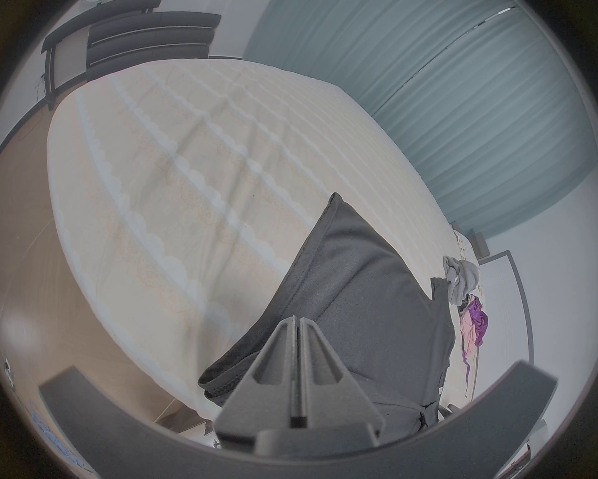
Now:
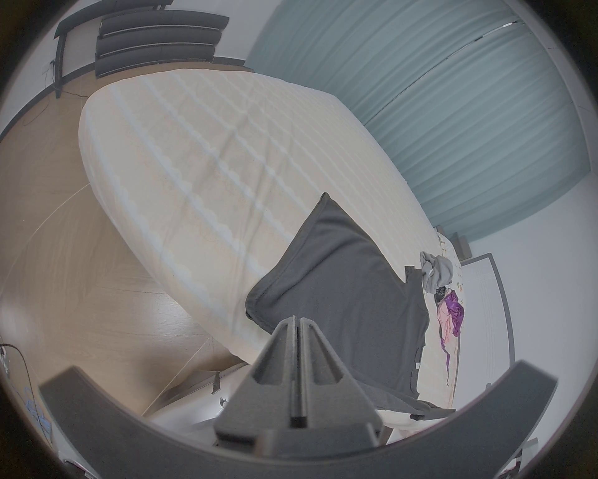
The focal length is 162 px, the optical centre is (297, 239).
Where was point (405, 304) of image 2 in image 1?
[433, 326]
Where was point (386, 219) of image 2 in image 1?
[408, 221]
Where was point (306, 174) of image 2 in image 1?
[307, 169]
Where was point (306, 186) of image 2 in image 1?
[308, 186]
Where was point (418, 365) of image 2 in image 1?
[440, 390]
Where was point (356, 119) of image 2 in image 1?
[362, 110]
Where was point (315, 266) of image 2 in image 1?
[323, 309]
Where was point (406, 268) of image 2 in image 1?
[433, 280]
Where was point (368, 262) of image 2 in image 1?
[394, 285]
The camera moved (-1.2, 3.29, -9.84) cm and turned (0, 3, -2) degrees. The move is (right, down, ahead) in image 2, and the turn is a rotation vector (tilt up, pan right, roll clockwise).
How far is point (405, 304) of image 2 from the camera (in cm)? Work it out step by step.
In image 1: (433, 326)
Lens distortion: too large to triangulate
Depth ≈ 41.5 cm
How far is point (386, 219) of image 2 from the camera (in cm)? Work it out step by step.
In image 1: (408, 221)
Lens distortion: too large to triangulate
Depth ≈ 53.7 cm
